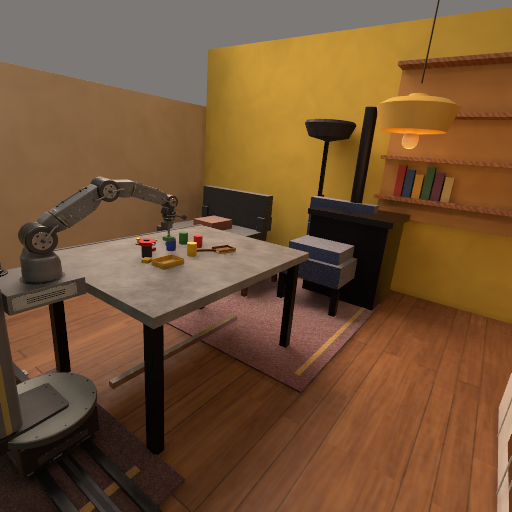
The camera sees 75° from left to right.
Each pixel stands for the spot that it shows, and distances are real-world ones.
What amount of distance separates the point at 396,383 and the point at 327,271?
3.540 feet

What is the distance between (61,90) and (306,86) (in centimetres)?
267.4

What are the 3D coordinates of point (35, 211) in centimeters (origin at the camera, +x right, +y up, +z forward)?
(-227.3, 45.9, 341.1)

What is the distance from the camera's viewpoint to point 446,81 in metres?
3.101

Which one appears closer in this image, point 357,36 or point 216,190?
point 357,36

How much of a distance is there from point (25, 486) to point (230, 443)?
2.889 feet

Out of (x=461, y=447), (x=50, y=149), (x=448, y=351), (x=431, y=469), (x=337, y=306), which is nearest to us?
(x=431, y=469)

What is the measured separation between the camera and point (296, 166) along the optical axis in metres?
4.264

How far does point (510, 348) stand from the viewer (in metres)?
2.796

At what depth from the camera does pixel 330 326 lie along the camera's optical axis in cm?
287.8

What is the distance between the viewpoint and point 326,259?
3.013 meters

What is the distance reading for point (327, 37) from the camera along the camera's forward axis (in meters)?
3.723

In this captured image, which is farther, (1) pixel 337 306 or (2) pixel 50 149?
(2) pixel 50 149

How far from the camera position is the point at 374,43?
3.460 meters

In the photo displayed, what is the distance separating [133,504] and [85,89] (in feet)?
12.377

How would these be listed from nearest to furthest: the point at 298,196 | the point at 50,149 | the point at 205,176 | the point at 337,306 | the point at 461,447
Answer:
1. the point at 461,447
2. the point at 337,306
3. the point at 50,149
4. the point at 298,196
5. the point at 205,176

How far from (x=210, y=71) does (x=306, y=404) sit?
460.2 cm

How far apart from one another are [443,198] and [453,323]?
1.213 meters

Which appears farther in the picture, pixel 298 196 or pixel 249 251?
pixel 298 196

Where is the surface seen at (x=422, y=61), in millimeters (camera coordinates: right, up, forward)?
(1516, 1771, 3012)

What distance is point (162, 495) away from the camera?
1380 millimetres

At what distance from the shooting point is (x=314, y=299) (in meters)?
3.396

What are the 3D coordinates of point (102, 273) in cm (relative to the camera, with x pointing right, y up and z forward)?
(-77.5, -8.8, 167.1)
